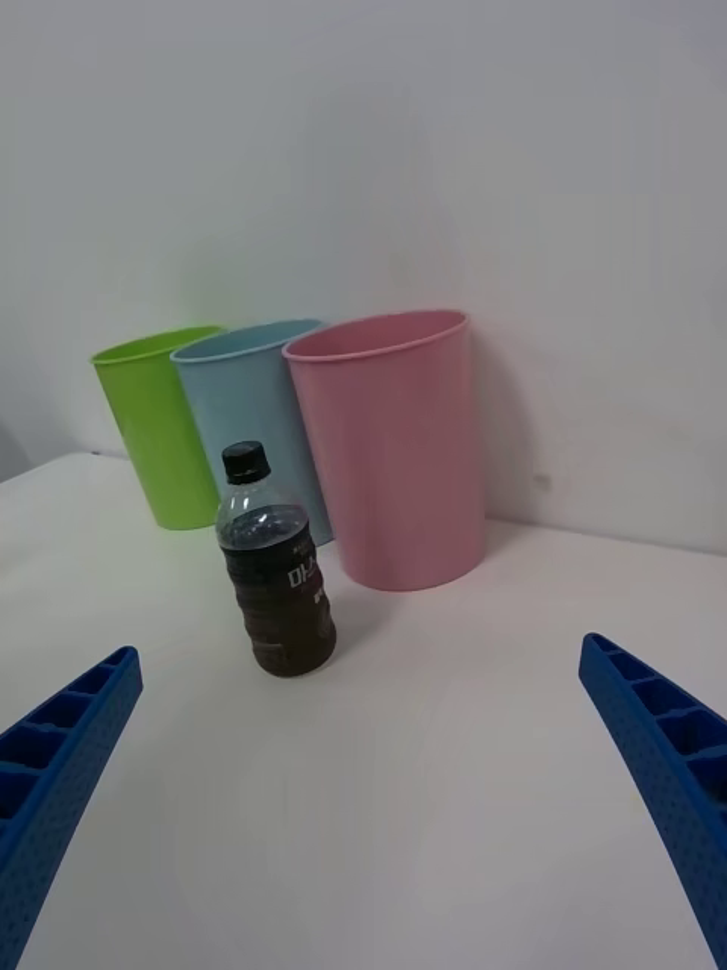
is the bottle thinner than 3 centimetres across
True or false? -> False.
What's the overall length of the bottle? Tell me briefly. -> Estimated 18.3 centimetres.
Estimate the distance from the camera to the bottle. Tell me briefly. -> Estimated at 41.7 centimetres.
